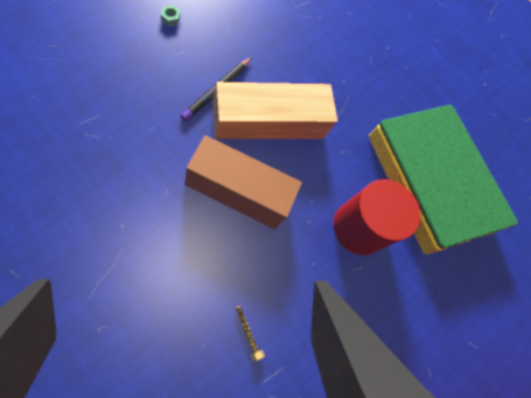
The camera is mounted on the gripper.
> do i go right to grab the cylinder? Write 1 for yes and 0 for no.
1
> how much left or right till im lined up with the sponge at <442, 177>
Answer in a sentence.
With respect to the gripper tips, the lateral displacement of the sponge at <442, 177> is 18.0 centimeters to the right.
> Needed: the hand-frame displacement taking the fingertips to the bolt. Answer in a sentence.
Your fingertips get to the bolt if you move the hand 2.8 centimeters to the right, 12.4 centimeters down and 15.4 centimeters forward.
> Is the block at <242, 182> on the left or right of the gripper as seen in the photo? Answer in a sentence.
Horizontally, the block at <242, 182> is offset from the gripper to the right.
